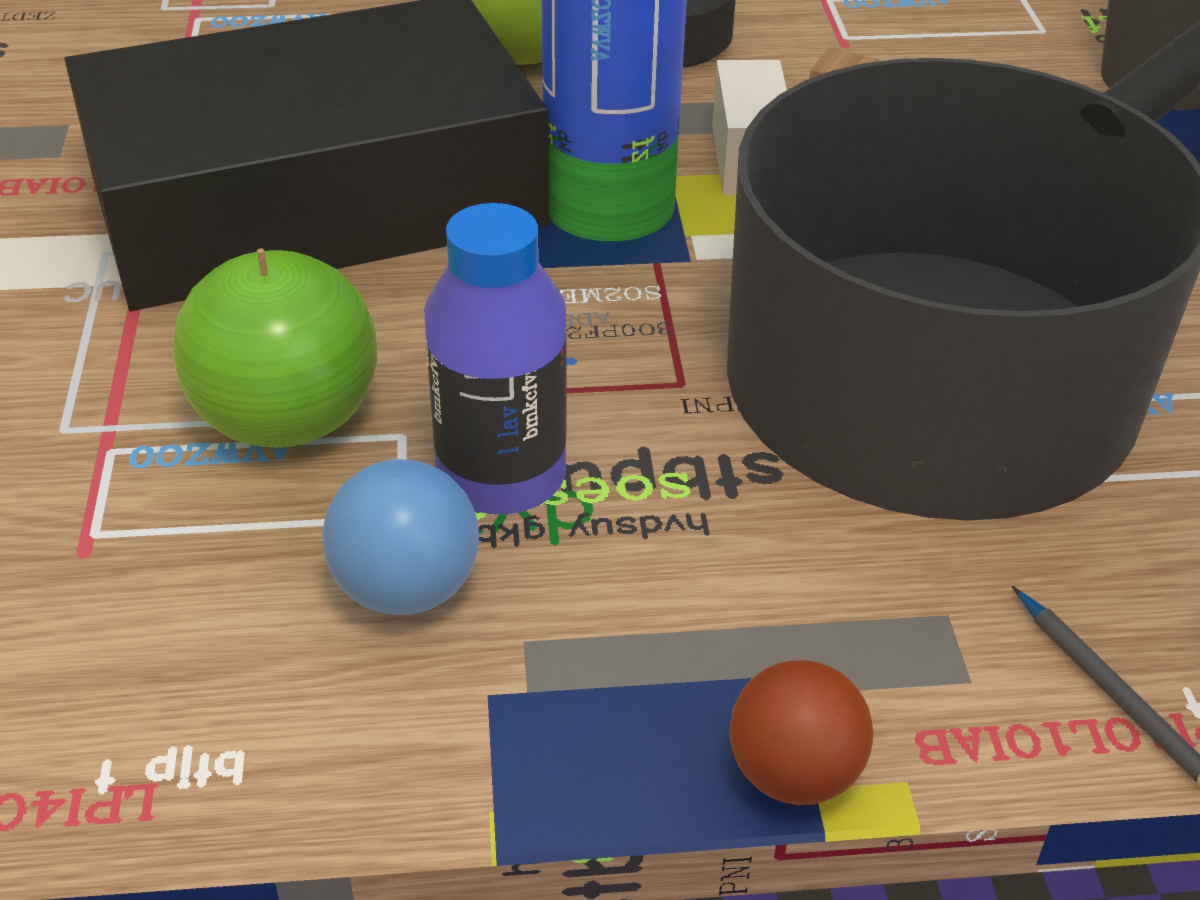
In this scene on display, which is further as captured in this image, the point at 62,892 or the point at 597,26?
the point at 597,26

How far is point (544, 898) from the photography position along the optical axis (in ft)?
1.557

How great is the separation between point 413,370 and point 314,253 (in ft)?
0.263

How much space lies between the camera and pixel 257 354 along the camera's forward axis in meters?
0.543

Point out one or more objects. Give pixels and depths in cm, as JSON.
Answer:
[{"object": "bottle", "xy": [497, 362], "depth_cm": 51.8}, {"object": "ball", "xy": [400, 537], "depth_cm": 49.5}]

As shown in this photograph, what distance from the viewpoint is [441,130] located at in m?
0.649

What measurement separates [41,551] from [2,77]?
34.8 centimetres

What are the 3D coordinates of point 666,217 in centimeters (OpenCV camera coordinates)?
(3.0, -10.5, 70.2)

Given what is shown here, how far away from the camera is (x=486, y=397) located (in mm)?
528

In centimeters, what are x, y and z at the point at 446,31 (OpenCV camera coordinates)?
(-7.0, -19.0, 70.9)

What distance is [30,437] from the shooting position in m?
0.592

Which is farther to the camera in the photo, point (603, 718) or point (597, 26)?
point (597, 26)

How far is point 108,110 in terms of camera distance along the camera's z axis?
65.4 cm

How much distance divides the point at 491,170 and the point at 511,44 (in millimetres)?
131

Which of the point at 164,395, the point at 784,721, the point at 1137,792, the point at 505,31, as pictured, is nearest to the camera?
the point at 784,721

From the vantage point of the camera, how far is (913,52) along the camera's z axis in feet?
2.709

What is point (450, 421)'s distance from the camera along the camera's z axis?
21.37 inches

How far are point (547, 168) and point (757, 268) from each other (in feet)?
0.524
